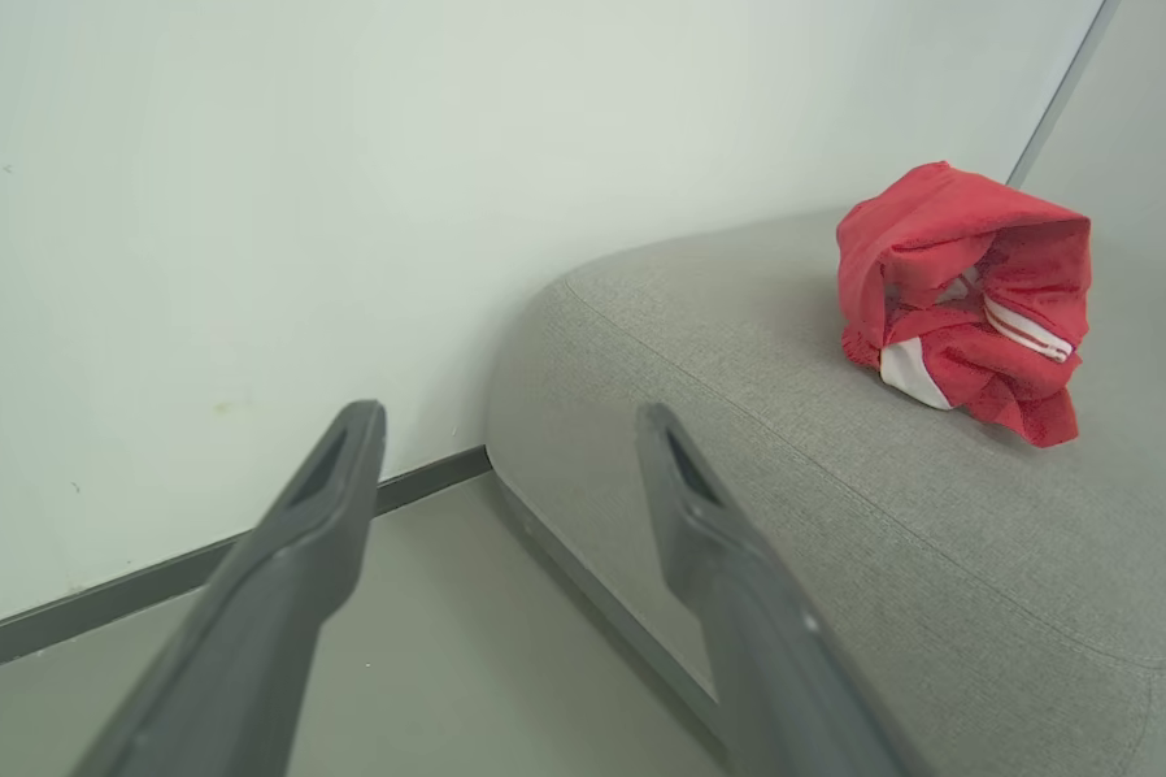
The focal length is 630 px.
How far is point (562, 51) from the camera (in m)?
0.538
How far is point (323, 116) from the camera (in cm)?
45.2
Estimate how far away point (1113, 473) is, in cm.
42.8
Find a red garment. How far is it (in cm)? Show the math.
Pixel: (965, 252)
Opposite edges: (929, 405), (1011, 188)
Size in the image = √((1011 - 929)² + (405 - 188)²) = 232 px
Physical size ≈ 15.3 cm
Distance from the camera = focal length × physical size / size in the image = 630 × 15.3 / 232 = 41.5 cm
